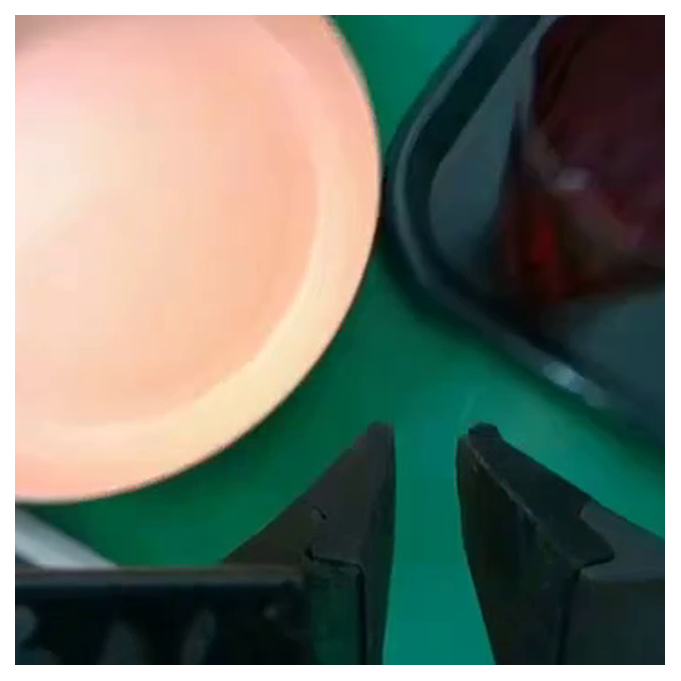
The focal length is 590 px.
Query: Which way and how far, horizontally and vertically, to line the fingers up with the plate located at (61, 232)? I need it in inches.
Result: 6.2 inches to the left / 0.5 inches up
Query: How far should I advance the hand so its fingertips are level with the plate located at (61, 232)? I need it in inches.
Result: about 7.0 inches
